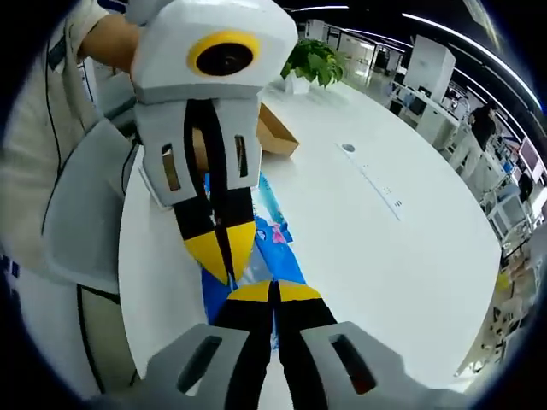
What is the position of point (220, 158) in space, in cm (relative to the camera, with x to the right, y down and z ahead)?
(-3.2, -2.6, 10.4)

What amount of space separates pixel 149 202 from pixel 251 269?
0.309m

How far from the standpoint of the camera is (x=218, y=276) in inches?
4.31

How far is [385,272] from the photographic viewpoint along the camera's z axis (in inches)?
9.96

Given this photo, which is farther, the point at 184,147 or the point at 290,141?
the point at 290,141

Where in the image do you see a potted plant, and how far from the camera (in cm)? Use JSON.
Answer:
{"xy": [312, 60], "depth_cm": 50.8}

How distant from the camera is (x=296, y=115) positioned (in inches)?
22.06

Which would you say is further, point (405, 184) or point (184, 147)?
point (405, 184)

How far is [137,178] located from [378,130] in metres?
0.801

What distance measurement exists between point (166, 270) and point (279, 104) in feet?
2.108

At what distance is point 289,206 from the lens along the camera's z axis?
329mm

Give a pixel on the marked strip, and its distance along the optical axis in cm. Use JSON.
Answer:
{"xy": [372, 178], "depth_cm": 39.1}

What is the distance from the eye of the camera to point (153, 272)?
0.231m

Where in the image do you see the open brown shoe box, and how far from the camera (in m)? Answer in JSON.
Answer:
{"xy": [273, 131], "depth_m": 0.437}

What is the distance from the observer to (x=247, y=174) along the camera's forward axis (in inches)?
4.34

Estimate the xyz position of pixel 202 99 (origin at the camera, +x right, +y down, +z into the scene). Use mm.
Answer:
(-43, -61, 89)

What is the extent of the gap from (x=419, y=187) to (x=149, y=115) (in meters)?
0.577

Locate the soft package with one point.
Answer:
(269, 231)

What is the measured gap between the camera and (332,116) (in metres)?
0.585

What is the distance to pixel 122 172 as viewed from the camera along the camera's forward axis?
34.6 cm

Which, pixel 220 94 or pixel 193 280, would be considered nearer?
pixel 220 94
